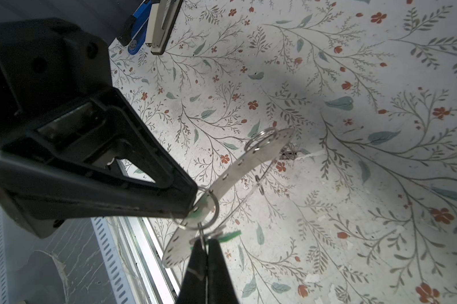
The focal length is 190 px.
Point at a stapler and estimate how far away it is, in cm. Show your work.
Position in the image: (161, 21)
Edge pixels: (150, 11), (176, 18)
Size in pixels = sqrt((176 - 150)^2 + (18 - 11)^2) = 27 px
Actual size ≈ 5.9 cm
Depth = focal length * actual size / size in pixels = 190 * 5.9 / 27 = 41.5 cm
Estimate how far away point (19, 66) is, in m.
0.08
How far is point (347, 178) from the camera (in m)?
0.24
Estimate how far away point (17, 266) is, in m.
0.50
